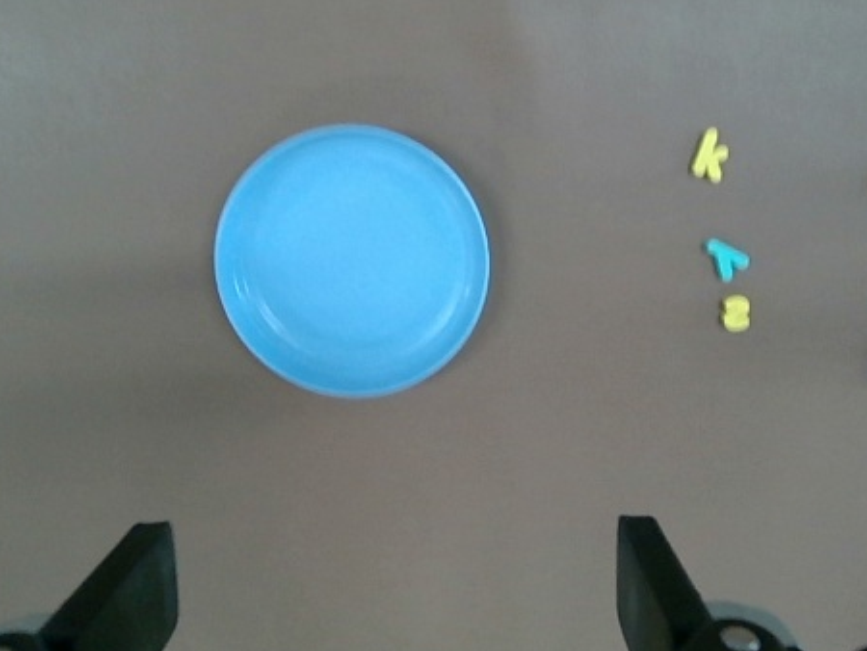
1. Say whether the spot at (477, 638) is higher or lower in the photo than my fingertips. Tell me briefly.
The spot at (477, 638) is lower in the photo.
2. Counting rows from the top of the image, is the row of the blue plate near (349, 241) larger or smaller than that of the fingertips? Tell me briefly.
The row number is smaller for the blue plate near (349, 241).
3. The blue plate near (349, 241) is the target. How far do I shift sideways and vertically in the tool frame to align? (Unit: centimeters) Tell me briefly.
Shift 6.3 centimeters left and 3.5 centimeters up.
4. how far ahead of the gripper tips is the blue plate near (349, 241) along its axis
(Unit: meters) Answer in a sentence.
The forward offset of the blue plate near (349, 241) from the gripper's fingertips along the approach axis is 0.395 meters.
